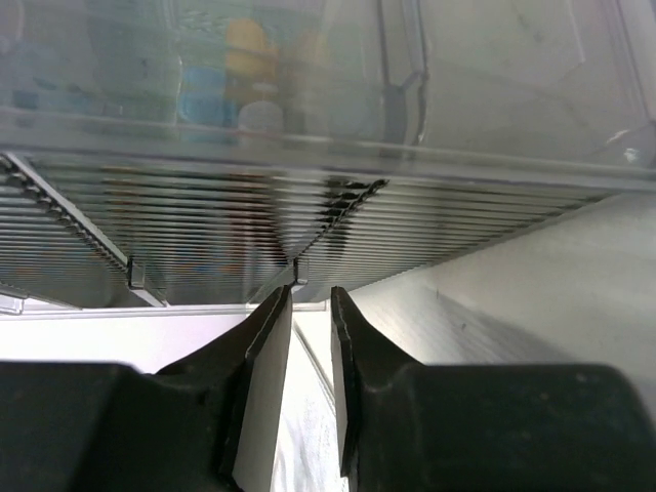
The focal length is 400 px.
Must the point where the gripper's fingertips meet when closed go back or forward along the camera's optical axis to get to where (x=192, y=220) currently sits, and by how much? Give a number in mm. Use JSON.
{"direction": "back", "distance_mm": 54}

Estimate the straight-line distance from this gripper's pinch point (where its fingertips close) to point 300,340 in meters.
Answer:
0.219

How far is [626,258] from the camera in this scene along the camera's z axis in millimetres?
81

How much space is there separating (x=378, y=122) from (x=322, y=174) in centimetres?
1.4

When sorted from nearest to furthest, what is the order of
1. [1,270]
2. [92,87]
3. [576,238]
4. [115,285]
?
[92,87]
[576,238]
[1,270]
[115,285]

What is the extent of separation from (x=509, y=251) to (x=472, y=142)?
51 millimetres

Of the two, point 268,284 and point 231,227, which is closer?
point 231,227

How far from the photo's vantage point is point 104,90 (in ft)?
0.205

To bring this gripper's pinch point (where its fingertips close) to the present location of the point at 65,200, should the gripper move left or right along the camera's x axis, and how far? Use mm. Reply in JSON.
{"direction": "left", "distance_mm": 48}

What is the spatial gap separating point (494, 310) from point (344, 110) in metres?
0.080

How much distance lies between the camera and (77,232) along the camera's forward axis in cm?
10.4

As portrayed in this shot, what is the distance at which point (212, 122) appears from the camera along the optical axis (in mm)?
64

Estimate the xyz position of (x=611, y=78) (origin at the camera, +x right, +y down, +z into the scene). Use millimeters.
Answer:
(59, -36, 83)

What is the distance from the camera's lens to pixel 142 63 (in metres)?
0.064

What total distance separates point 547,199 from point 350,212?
0.043 meters

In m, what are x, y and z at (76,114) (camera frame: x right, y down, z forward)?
(-0.039, -0.021, 0.061)

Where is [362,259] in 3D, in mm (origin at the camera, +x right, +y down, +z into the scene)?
(12, 3, 146)

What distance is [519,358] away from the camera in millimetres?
109

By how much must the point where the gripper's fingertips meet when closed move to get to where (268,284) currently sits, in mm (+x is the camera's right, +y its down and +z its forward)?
(-23, -1, 47)

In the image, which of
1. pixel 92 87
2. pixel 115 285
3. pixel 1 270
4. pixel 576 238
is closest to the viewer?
pixel 92 87

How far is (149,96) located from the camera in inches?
2.50

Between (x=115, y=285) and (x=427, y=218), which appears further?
(x=115, y=285)

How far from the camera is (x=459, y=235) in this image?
11.5 centimetres

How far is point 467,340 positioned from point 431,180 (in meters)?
0.076

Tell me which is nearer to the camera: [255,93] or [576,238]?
[255,93]

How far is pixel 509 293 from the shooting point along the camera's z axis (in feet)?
0.370
